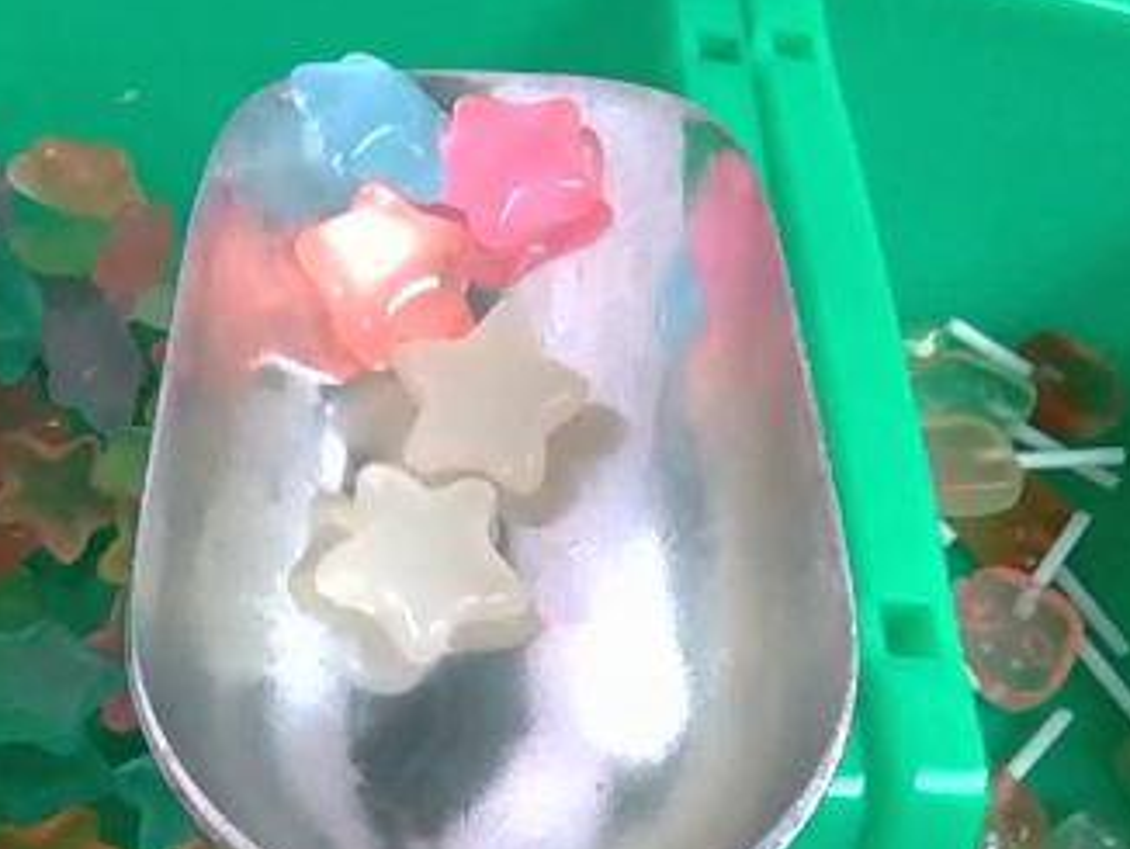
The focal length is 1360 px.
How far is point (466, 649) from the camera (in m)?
0.12
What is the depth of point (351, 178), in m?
0.14
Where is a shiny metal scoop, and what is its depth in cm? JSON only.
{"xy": [521, 816], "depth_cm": 10.6}
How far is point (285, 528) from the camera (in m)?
0.12
